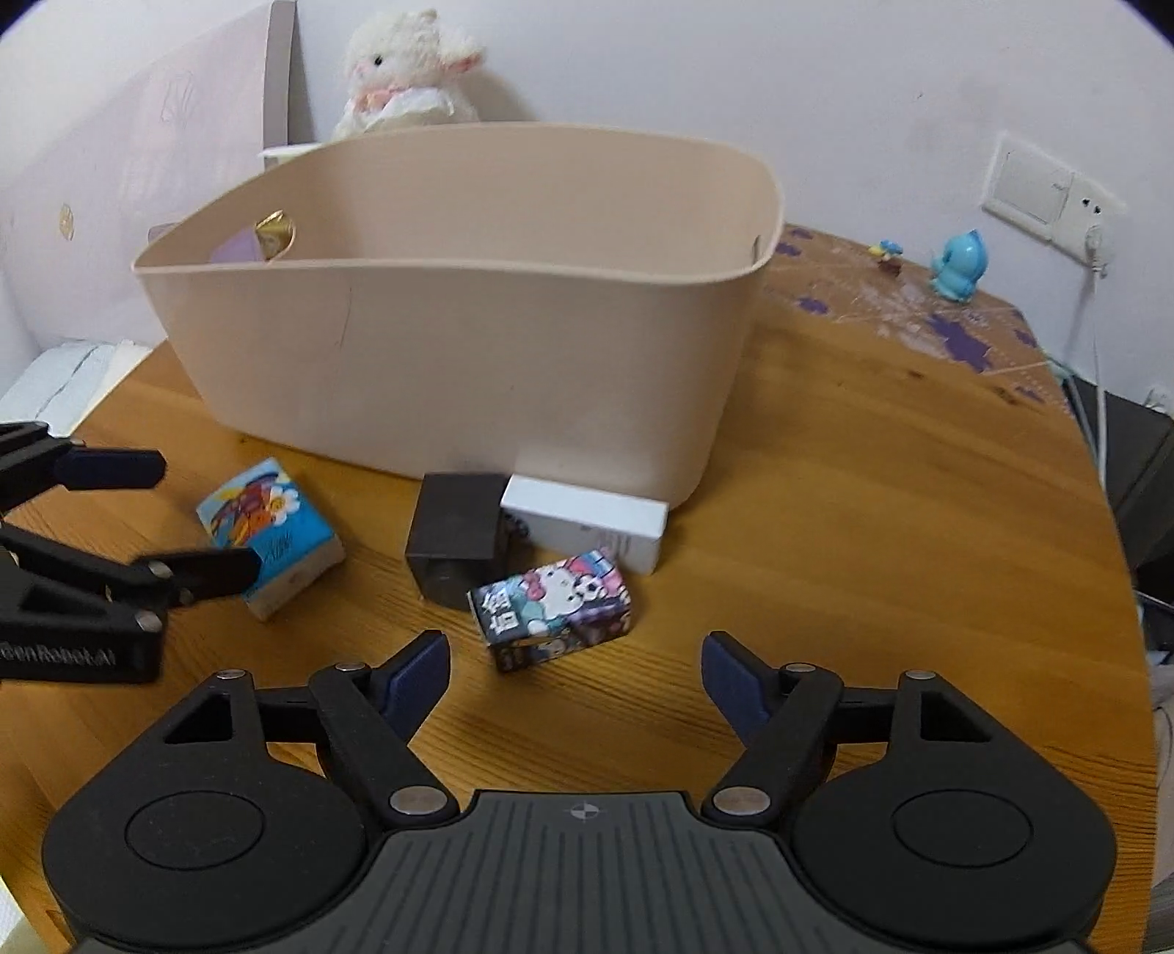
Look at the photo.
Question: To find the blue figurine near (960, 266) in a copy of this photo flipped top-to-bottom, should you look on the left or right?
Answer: Right.

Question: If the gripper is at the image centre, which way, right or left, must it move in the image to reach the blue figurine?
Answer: Right.

